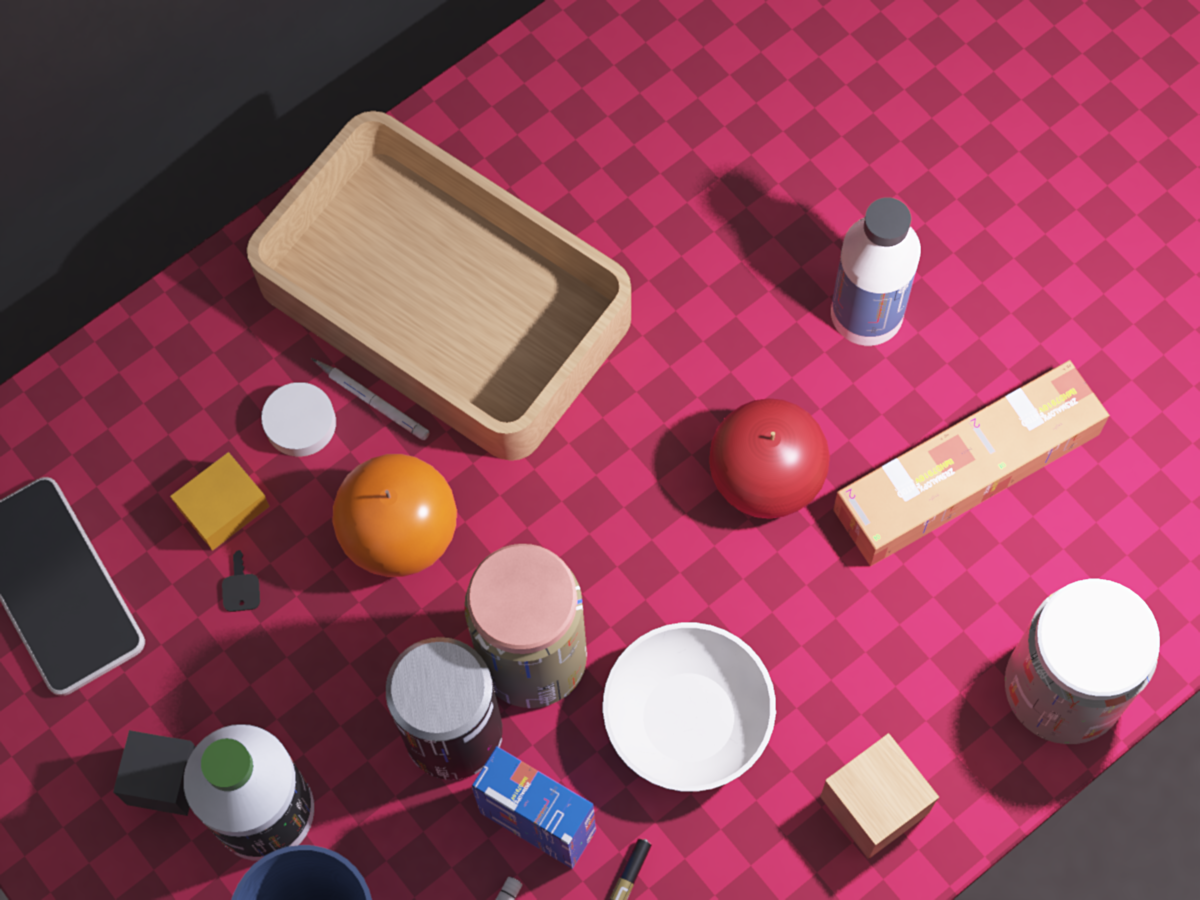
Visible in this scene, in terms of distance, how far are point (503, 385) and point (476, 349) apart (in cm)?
3.4

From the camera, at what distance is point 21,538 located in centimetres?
156.6

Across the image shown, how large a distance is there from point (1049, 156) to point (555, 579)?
530 millimetres

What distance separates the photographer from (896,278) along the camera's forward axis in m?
1.51

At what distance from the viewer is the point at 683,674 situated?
5.012 ft

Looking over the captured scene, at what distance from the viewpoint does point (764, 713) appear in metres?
1.50

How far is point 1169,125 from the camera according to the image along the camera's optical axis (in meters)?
1.67

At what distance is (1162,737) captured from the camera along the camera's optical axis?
234.6cm

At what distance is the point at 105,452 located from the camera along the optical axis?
159.6cm

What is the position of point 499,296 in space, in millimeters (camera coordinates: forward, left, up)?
(1629, 72, 110)

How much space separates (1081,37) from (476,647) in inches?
26.29

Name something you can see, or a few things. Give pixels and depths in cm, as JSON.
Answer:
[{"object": "block", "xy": [878, 796], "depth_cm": 144.9}, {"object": "key", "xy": [240, 588], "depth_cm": 155.6}]

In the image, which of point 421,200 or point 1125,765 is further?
point 1125,765

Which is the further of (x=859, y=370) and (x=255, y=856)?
(x=859, y=370)

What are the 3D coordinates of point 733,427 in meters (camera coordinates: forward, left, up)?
(1.522, -0.090, 0.015)

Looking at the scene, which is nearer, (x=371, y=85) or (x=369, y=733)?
(x=369, y=733)

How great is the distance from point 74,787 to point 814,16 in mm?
777

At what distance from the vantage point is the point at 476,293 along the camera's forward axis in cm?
163.0
